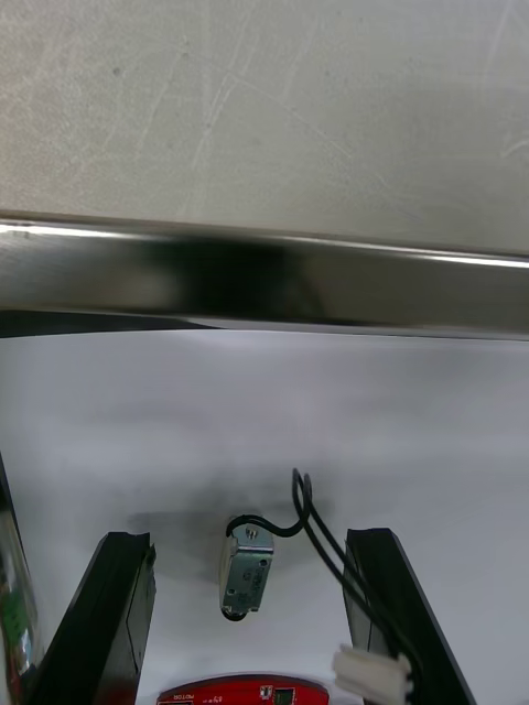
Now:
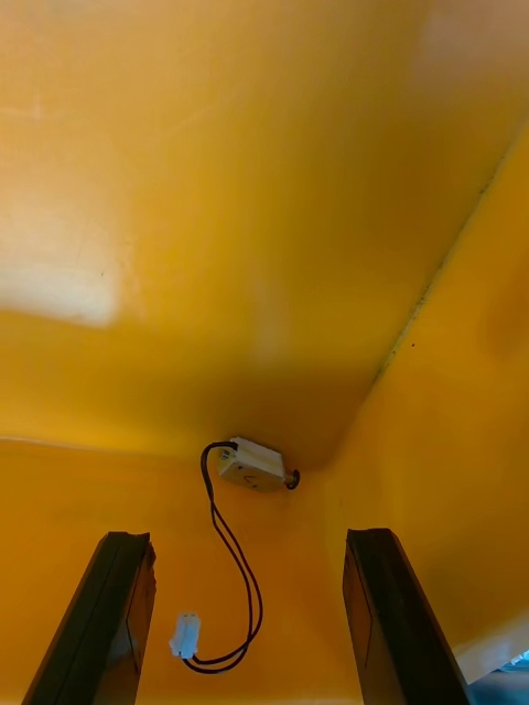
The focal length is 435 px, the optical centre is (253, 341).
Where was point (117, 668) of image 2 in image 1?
on the gripper
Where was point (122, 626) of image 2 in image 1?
on the gripper
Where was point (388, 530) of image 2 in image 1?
on the gripper
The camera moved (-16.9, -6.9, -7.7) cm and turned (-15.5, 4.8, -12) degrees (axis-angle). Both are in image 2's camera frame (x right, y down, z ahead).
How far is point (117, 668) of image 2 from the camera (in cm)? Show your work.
In image 1: it moves with the camera, so can't triangulate
Estimated depth ≈ 7.4 cm
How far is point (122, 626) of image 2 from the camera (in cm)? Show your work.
In image 1: it moves with the camera, so can't triangulate
Estimated depth ≈ 7.7 cm
